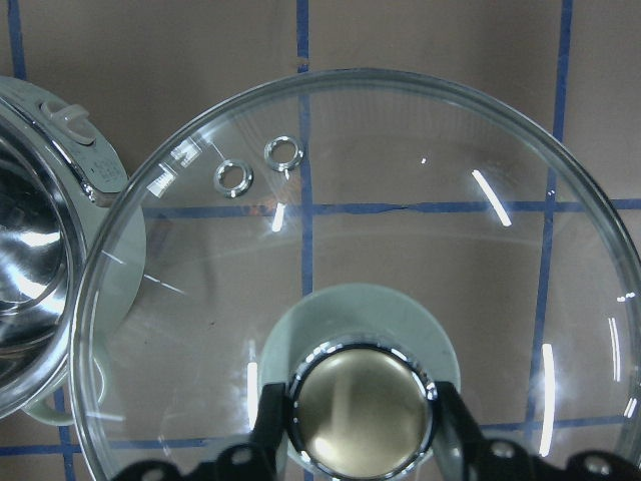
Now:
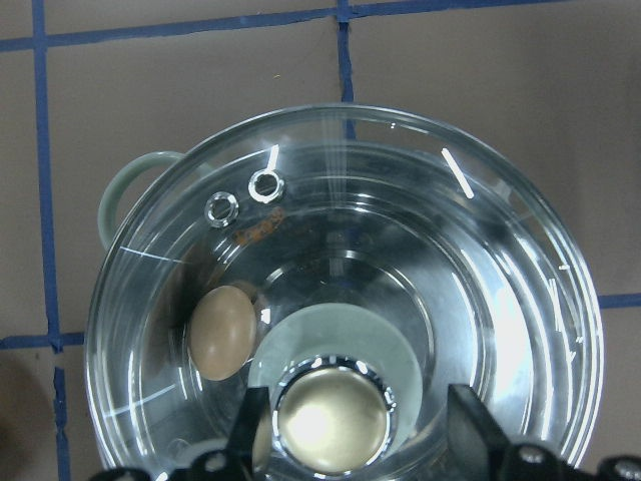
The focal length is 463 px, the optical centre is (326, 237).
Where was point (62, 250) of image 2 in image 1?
out of view
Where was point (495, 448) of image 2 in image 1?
on the gripper
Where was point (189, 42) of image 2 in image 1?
out of view
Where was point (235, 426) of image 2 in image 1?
on the gripper
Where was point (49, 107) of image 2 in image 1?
out of view
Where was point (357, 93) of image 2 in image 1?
[22, 10]
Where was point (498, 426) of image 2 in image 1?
on the gripper
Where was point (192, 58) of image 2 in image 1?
out of view
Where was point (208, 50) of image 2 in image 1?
out of view
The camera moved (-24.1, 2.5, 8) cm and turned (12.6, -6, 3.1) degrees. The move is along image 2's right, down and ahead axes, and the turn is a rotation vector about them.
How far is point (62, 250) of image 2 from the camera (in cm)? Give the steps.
Same point in image 1: out of view, so can't triangulate
Depth ≈ 36.3 cm
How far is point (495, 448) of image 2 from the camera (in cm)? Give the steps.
Same point in image 1: it moves with the camera, so can't triangulate
Depth ≈ 11.0 cm
